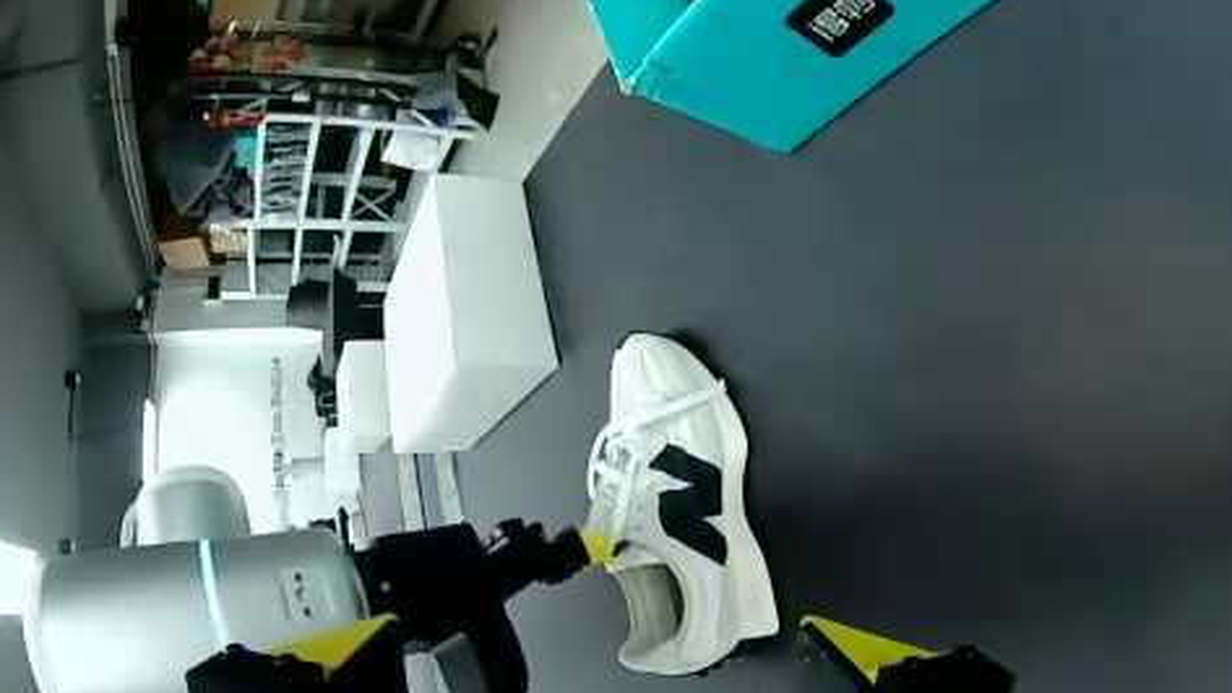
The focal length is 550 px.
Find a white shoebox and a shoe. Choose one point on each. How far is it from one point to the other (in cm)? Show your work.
White shoebox: pixel (467, 321), depth: about 63.4 cm
Shoe: pixel (670, 452), depth: about 41.9 cm
Gap in the image plane: about 25.9 cm
Depth gap = 63.4 - 41.9 = 21.5 cm
Total distance = sqrt(gap in the image plane^2 + depth gap^2) = sqrt(25.9^2 + 21.5^2) = 33.7 cm
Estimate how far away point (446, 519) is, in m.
1.158
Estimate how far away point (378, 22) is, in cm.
393.2
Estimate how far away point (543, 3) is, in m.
2.360
